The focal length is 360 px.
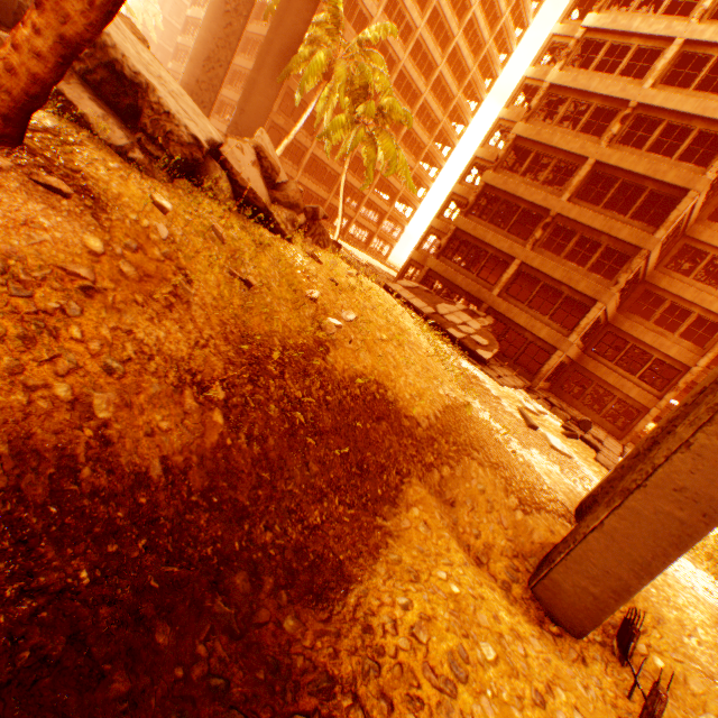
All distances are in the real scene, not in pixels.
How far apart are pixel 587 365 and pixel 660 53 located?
16.9 metres

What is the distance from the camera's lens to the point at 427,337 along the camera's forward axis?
607 inches

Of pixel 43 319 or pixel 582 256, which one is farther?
pixel 582 256

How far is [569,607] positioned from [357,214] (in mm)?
43905

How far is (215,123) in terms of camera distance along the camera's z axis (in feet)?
120

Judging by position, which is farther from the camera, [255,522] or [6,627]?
[255,522]

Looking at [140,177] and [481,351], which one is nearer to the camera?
[140,177]

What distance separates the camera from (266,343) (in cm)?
599

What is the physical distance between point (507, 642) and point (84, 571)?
20.2 ft

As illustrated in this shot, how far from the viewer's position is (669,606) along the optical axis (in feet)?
26.5

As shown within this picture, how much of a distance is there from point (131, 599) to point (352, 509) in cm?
384

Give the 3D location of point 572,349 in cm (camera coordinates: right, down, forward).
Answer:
(1183, -53, 1988)

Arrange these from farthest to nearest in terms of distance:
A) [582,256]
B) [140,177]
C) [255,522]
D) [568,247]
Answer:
1. [582,256]
2. [568,247]
3. [140,177]
4. [255,522]

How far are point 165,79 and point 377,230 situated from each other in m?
44.1

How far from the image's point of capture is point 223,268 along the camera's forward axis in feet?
18.9

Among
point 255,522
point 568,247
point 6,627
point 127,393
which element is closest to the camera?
point 6,627

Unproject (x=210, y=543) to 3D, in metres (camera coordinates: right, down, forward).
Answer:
(-1.67, 2.07, 4.03)

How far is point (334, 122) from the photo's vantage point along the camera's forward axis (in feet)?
59.0

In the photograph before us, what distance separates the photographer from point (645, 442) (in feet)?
28.5

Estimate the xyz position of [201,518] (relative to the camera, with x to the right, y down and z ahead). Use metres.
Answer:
(-1.78, 1.80, 4.05)

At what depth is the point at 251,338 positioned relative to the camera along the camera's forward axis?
5.73 m

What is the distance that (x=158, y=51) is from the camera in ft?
168

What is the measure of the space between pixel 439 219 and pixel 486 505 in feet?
85.9
